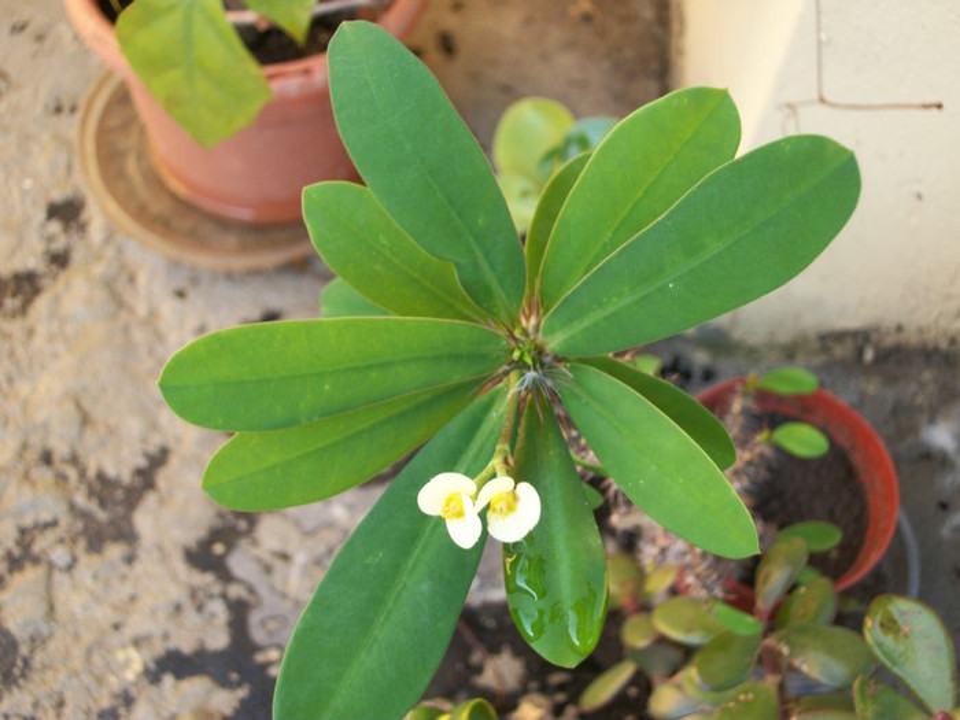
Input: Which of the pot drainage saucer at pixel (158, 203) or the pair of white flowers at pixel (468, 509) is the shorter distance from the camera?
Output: the pair of white flowers
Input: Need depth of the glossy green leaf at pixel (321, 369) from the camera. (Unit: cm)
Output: 42.8 centimeters
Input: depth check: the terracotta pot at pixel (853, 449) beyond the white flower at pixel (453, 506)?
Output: yes
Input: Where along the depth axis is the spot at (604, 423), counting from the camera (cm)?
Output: 44.3 centimeters
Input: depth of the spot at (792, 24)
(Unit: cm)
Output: 58.3 centimeters
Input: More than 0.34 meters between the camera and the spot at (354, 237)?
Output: yes
